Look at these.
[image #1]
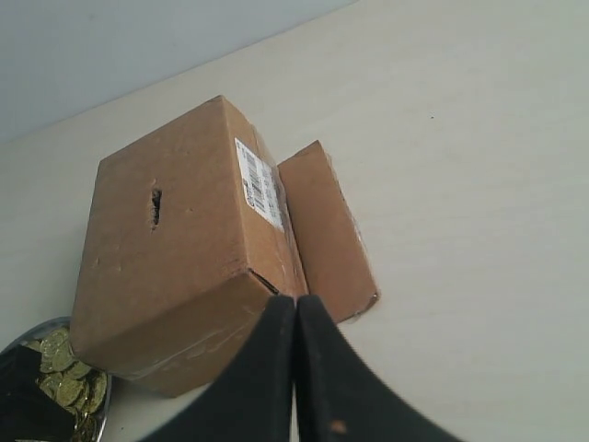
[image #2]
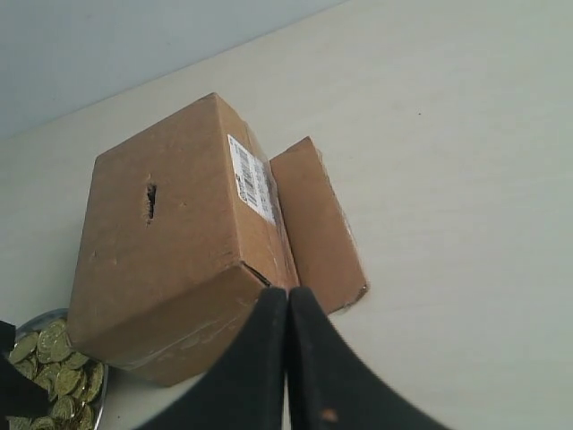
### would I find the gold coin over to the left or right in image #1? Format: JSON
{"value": "left"}

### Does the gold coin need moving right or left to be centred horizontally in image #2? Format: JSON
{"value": "right"}

